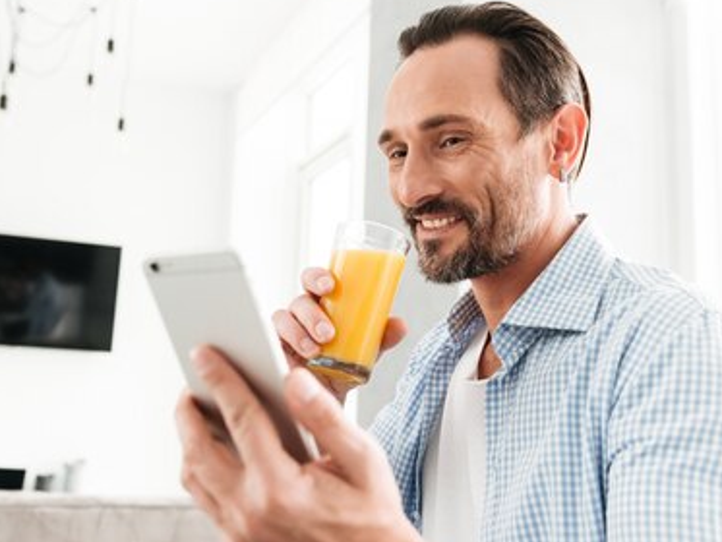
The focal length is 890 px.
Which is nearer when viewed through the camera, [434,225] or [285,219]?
[434,225]

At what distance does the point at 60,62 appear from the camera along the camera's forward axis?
204 inches

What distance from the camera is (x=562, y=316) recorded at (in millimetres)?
1088

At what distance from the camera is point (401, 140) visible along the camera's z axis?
1.28 metres

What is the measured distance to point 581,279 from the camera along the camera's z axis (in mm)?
1138

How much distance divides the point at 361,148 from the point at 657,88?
1.34 m

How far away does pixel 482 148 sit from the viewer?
123 centimetres

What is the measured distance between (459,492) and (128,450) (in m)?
4.45

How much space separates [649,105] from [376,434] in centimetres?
202

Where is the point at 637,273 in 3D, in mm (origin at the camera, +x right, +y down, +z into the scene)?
(344, 3, 1126)

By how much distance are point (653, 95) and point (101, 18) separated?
2.94 meters

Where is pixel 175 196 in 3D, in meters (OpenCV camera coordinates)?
(-1.21, -0.48, 5.69)

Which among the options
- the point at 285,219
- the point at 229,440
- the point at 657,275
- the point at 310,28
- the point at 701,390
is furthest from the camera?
the point at 285,219

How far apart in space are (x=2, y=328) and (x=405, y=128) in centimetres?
438

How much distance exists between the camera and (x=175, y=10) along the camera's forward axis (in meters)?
4.57

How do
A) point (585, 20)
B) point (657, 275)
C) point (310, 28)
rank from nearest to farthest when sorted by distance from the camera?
point (657, 275), point (585, 20), point (310, 28)

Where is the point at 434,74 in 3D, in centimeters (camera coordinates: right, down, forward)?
(10, -28, 127)

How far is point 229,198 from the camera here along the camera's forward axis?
18.9ft

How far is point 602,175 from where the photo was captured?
286cm

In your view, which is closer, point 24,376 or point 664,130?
point 664,130

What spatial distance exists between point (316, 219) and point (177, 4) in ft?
4.51

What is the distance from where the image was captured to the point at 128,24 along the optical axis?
4.72 meters

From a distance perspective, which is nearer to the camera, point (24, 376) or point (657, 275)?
point (657, 275)
